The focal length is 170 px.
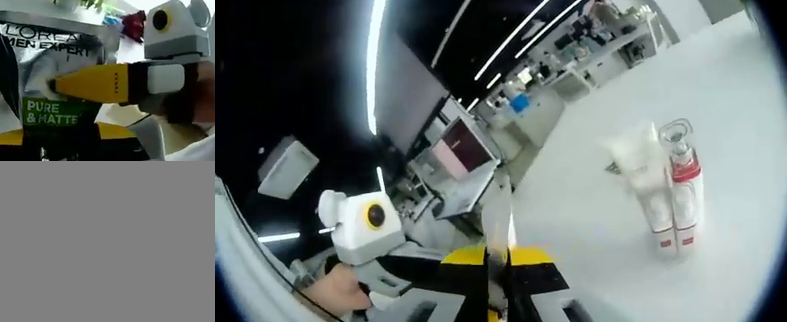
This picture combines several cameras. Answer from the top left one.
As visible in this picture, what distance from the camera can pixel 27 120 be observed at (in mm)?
89

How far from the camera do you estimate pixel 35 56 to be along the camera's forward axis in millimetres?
87

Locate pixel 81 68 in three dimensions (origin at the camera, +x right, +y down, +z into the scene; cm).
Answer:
(-1.5, -0.7, 9.9)

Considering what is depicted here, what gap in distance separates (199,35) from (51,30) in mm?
147

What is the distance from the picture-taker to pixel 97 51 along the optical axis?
0.343 feet

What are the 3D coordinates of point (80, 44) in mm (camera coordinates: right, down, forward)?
(-17, -22, 100)

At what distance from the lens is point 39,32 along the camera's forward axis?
0.091 metres

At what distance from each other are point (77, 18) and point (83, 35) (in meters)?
0.934

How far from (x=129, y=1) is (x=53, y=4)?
1.666m

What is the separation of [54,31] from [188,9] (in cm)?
14.7

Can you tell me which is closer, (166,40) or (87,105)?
(87,105)

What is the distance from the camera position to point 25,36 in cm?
8.6

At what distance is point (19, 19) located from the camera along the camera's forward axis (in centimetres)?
8.5

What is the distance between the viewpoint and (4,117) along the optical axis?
27.7cm

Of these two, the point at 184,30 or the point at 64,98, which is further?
the point at 184,30

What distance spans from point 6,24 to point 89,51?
0.054m

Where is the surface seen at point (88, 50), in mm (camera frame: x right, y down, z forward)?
(-11, -19, 102)

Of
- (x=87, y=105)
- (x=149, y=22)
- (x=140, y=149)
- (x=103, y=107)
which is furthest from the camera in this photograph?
(x=103, y=107)

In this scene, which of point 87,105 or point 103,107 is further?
point 103,107

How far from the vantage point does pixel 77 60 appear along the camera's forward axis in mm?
99

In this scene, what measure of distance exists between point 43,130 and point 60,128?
1.1 centimetres

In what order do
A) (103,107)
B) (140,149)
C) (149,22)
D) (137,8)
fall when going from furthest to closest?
(137,8), (103,107), (149,22), (140,149)

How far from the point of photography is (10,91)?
8.4cm
